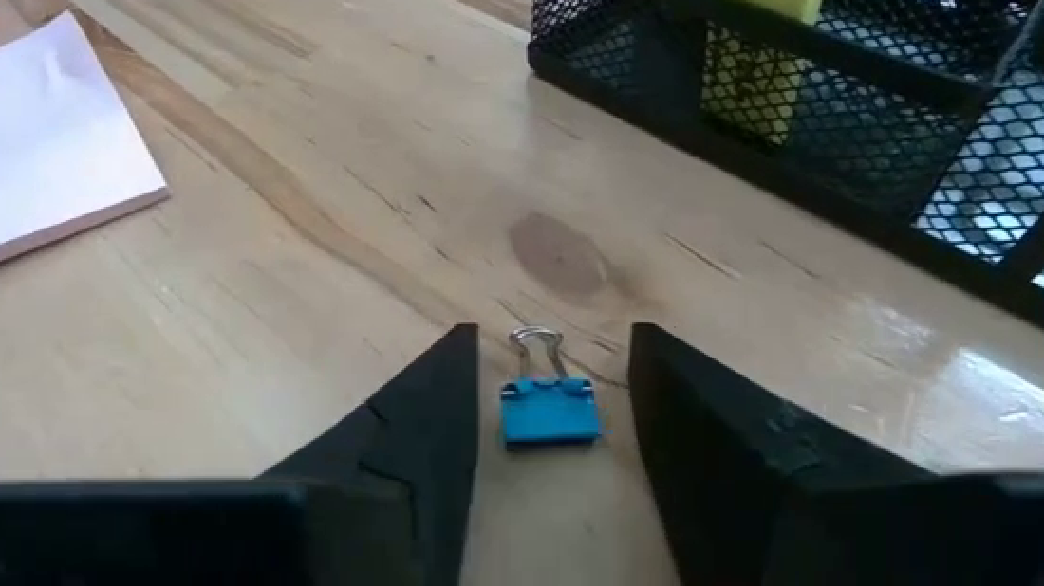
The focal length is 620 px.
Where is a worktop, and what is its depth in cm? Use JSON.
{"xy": [321, 205], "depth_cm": 12.9}
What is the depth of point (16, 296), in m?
0.11
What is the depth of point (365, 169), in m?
0.14
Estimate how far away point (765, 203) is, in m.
0.13
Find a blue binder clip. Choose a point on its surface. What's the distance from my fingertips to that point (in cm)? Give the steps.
Where the fingertips would meet: pixel (563, 350), depth ≈ 10.9 cm
Blue binder clip: pixel (547, 410), depth ≈ 9.7 cm
Forward = object depth - fingertip depth = 9.7 - 10.9 = -1.2 cm
Right of the fingertips ≈ -0.4 cm
Down from the fingertips ≈ 0.8 cm
Total distance = sqrt(forward^2 + right^2 + down^2) = sqrt((-1.2)^2 + (-0.4)^2 + 0.8^2) = 1.5 cm
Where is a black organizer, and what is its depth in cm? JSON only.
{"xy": [796, 74], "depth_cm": 12.6}
